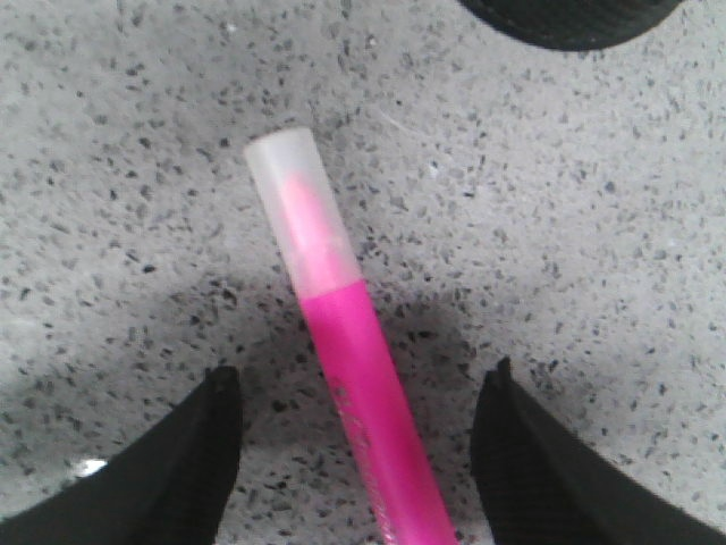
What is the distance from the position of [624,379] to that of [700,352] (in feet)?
0.073

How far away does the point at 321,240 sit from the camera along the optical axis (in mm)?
116

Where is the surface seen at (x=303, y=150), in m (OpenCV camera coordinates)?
(-0.013, -0.021, 0.116)

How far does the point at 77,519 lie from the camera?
0.207 feet

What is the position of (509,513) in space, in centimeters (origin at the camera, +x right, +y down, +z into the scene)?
(2.4, 4.4, 9.4)

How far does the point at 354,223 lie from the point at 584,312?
6.2cm

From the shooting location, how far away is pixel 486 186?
136 mm

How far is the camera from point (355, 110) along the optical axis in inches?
5.13

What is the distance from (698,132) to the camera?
5.71 inches

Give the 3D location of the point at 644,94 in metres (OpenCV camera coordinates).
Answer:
(0.071, -0.039, 0.142)

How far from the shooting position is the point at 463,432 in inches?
5.34

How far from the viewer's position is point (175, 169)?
12.3 cm

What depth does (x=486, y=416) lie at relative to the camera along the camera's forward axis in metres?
0.107

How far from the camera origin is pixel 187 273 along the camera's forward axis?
12.4cm

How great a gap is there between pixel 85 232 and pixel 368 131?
0.066m

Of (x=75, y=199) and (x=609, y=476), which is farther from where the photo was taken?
(x=75, y=199)

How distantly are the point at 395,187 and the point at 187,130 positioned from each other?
48mm

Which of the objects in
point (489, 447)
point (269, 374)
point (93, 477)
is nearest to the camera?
point (93, 477)

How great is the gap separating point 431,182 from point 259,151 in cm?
4.2

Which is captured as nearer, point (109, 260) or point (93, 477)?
point (93, 477)

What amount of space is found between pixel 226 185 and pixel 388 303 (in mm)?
46

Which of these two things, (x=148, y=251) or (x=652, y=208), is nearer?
(x=148, y=251)

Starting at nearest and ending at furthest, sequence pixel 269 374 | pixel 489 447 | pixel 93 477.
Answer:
pixel 93 477 → pixel 489 447 → pixel 269 374
